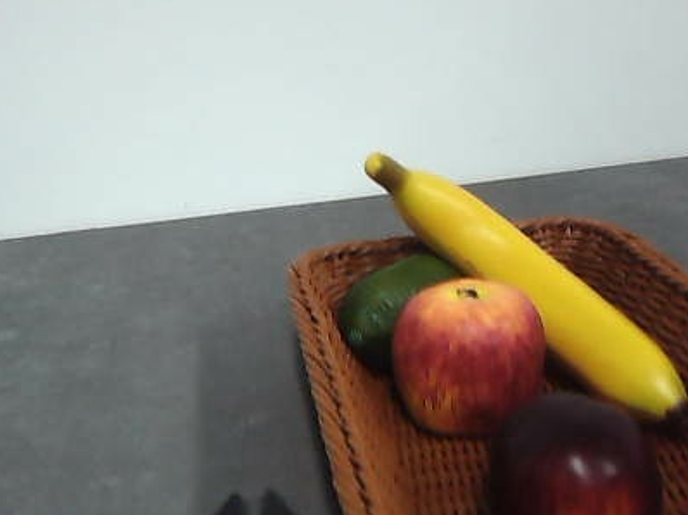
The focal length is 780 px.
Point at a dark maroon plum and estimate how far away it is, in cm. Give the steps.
Pixel: (573, 486)
Edges: (487, 489), (658, 475)
Size in the image = sqrt((658 - 487)^2 + (489 - 475)^2) = 172 px
Real size ≈ 6.1 cm
Depth = focal length * real size / size in the image = 780 * 6.1 / 172 = 27.7 cm
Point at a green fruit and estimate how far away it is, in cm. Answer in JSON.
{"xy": [389, 299], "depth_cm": 40.9}
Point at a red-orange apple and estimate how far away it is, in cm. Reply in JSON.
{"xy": [465, 353], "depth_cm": 34.1}
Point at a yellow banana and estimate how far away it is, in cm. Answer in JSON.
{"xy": [531, 280], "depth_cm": 39.8}
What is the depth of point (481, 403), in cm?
34.9
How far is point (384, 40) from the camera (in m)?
0.690
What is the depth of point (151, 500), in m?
0.373
